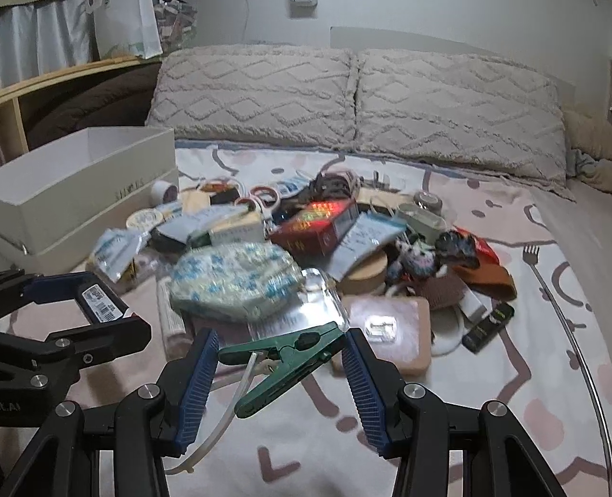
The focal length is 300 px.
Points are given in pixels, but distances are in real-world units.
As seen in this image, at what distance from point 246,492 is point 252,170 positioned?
518 mm

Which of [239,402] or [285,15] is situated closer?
[239,402]

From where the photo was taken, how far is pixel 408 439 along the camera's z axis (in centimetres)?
6.0

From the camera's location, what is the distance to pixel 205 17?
1.083 meters

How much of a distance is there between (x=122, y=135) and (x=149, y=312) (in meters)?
0.418

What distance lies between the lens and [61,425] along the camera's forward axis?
0.153ft

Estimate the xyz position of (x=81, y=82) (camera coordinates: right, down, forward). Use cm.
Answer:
(-71.0, -55.6, 63.6)

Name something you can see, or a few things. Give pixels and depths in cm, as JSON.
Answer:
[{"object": "fork", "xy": [532, 251], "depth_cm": 31.5}, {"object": "open white box", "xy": [87, 178], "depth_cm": 28.9}, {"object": "pink case", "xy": [392, 327], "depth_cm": 21.1}, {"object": "green spring clip", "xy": [279, 353], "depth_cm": 10.5}]

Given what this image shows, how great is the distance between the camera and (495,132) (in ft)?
2.073

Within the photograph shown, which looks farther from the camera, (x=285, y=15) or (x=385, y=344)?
(x=285, y=15)

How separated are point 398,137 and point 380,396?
743 mm

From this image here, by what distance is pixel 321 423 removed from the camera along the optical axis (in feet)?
0.549

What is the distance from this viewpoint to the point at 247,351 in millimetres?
111

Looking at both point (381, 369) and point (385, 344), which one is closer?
point (381, 369)

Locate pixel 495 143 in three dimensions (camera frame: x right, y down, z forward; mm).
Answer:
(507, -280, 632)

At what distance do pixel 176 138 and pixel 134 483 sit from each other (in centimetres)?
90.8

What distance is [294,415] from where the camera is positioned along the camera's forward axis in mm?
172

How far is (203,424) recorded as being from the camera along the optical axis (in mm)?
162
